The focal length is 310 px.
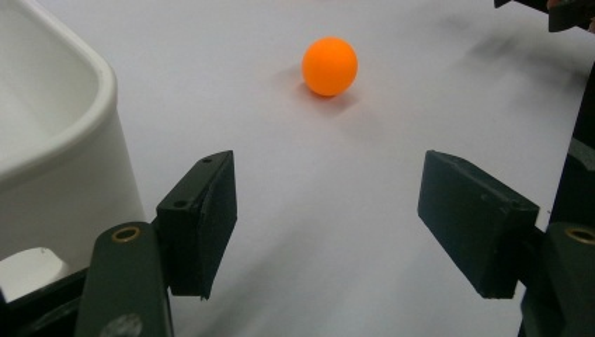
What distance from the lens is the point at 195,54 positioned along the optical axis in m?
0.239

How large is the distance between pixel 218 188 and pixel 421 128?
19.1 centimetres

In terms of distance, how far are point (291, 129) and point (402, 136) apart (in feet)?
0.267

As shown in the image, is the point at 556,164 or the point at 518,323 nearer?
the point at 518,323

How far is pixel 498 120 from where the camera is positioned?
0.839 feet

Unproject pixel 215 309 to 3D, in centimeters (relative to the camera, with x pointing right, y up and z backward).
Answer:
(-3.5, -6.0, -12.9)

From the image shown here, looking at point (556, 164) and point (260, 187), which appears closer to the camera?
point (260, 187)

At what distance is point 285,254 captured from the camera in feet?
0.492

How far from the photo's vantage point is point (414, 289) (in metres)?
0.150

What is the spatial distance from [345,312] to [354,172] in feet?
0.275

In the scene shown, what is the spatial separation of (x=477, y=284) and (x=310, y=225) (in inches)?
3.73

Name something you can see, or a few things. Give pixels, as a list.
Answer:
- bin (56,141)

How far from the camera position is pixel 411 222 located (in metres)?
0.175

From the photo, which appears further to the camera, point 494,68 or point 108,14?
point 494,68

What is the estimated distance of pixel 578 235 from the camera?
0.213ft

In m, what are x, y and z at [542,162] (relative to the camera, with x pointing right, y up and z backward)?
(0.187, 0.005, -0.231)

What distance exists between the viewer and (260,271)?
0.468 feet

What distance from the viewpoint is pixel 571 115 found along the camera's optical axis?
0.279 metres
